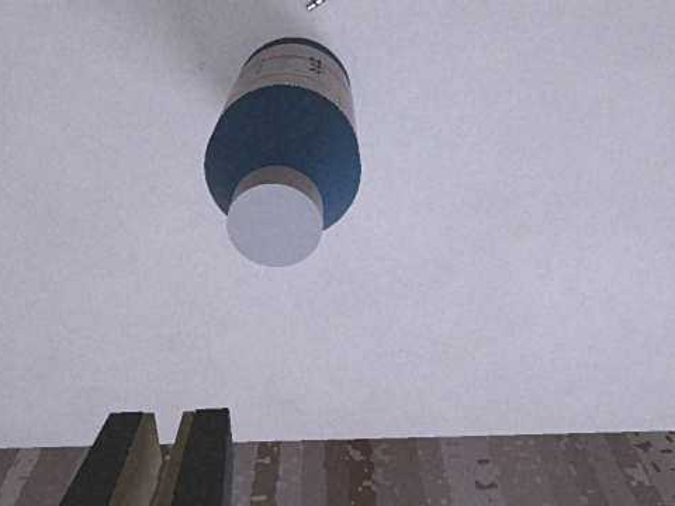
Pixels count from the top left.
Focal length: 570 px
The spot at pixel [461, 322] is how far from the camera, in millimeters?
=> 369
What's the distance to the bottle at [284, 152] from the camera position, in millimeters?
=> 184
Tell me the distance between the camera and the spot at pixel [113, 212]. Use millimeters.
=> 321
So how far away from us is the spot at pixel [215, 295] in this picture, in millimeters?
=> 355
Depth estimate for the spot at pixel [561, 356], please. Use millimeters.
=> 386
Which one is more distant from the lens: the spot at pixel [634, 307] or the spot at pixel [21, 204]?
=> spot at pixel [634, 307]
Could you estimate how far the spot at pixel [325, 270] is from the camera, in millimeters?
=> 346
